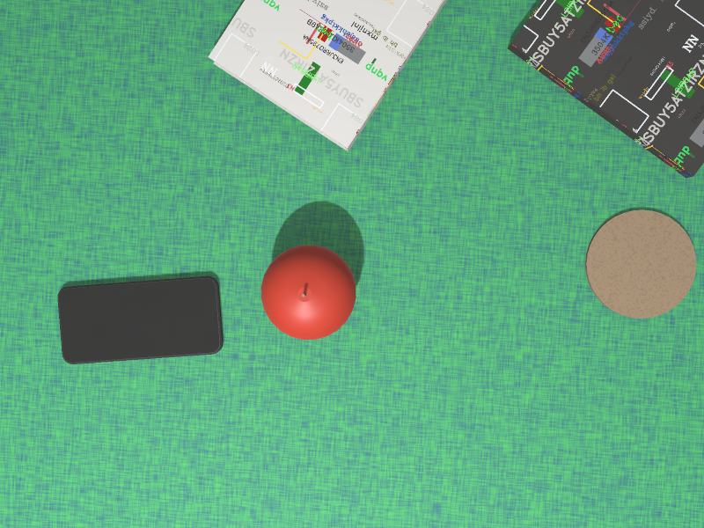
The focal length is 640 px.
At what distance from the camera does the spot at column 157, row 297 appear?
Answer:
59.1 cm.
Please tell me the depth of the spot at column 693, row 82 as seen from the camera.
Answer:
57.1 cm.
Find the depth of the coaster @ column 641, row 264.
Answer:
58.4 cm.
In this image, is the phone @ column 140, row 319 over 25 cm away from the camera? Reply YES or NO.
Answer:
YES.
how far apart the phone @ column 140, row 319 and the coaster @ column 641, row 264
Answer:
46.3 cm.
the depth at the spot at column 639, row 246?
Answer:
58.4 cm.
distance camera the spot at column 634, row 462
Answer:
59.0 cm.
Depth of the spot at column 629, row 282 from the viewer?
Answer:
58.4 cm.
